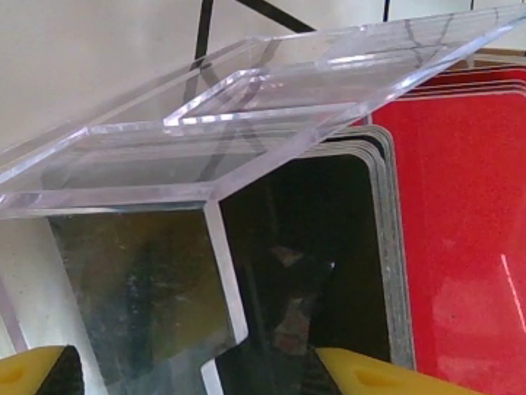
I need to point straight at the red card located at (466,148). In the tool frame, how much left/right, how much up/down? Right 2in; up 1in
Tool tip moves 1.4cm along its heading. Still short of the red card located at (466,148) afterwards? Yes
